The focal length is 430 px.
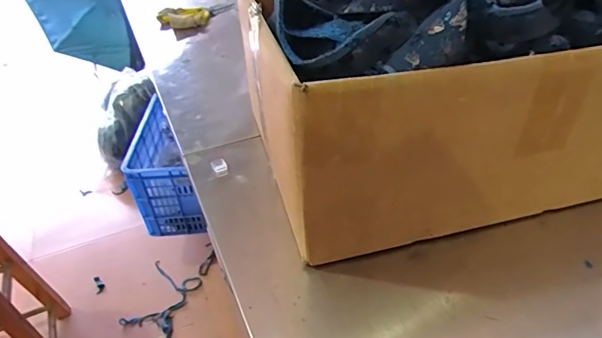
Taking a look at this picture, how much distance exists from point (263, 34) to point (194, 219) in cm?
107.0

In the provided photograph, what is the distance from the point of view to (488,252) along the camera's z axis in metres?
0.443

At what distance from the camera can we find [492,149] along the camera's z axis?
39.7cm

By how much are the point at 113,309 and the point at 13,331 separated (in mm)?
374

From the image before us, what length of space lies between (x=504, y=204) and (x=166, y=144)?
1.362m

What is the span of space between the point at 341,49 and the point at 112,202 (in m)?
1.781

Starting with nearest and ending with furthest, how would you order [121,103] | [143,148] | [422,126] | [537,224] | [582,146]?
[422,126], [582,146], [537,224], [143,148], [121,103]

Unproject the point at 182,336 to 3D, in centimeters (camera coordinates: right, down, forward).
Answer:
(-36.2, 51.3, 132.1)

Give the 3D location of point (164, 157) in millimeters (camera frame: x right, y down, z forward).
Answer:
(-479, -38, 1548)

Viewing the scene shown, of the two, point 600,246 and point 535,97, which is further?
point 600,246

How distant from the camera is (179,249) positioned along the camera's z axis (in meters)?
1.601

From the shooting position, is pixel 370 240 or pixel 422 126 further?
pixel 370 240

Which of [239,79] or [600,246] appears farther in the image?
[239,79]

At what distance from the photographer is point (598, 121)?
1.326 feet

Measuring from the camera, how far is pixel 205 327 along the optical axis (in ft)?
4.366

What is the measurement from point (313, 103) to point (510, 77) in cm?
16.7

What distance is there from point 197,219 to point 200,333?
1.154 feet

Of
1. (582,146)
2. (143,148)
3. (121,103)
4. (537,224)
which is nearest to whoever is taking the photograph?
(582,146)

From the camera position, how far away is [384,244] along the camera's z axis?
17.56 inches

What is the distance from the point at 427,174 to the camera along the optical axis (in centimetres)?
39.9

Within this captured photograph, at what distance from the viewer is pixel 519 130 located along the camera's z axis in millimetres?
388

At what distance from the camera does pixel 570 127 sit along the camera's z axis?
1.310ft

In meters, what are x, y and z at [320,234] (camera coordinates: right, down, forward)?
(0.020, 0.064, 0.411)
